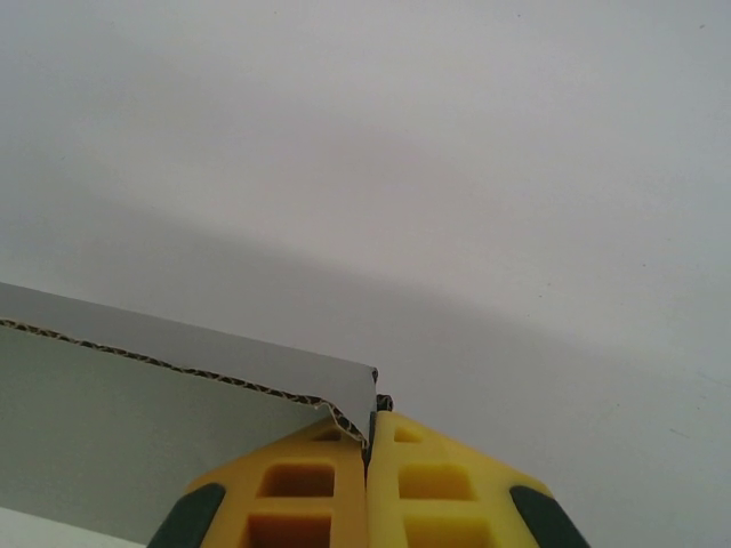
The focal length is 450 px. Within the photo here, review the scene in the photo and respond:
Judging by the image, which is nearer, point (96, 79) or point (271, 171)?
point (271, 171)

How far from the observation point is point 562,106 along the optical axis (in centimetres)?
30.7

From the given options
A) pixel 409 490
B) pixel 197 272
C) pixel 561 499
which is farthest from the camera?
pixel 197 272

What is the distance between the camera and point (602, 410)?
0.205m

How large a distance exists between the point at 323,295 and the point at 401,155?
0.110m

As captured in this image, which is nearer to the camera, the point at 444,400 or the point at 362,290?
the point at 444,400

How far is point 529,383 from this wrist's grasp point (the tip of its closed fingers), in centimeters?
14.2

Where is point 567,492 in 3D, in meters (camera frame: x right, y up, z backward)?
(0.085, -0.093, -0.188)

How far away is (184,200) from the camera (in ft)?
0.903

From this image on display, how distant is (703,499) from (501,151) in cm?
20.9

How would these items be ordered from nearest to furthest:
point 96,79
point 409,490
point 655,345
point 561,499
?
point 409,490 < point 561,499 < point 655,345 < point 96,79

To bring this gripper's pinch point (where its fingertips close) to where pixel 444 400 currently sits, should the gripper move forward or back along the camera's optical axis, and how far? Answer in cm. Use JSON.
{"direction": "forward", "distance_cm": 11.6}

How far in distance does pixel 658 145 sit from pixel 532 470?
0.226 m

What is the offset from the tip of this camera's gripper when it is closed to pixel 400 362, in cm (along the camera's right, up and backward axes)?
(1.5, -0.8, -12.6)

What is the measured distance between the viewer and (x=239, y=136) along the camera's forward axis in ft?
0.991

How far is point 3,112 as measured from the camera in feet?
1.058

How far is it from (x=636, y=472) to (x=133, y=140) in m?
0.348

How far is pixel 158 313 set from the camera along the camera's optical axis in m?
0.237

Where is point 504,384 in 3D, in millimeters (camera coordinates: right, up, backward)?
(65, -53, -212)

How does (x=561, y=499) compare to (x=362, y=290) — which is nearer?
(x=561, y=499)

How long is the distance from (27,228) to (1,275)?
3.3cm

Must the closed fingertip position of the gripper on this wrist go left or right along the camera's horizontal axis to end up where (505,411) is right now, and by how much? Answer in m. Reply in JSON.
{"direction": "right", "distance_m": 0.063}

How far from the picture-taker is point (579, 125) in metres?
0.298

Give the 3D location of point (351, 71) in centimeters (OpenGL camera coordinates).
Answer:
(-1.3, 15.2, -33.3)

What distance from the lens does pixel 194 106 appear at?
318 millimetres

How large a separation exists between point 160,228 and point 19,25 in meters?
0.277

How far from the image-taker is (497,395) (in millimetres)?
210
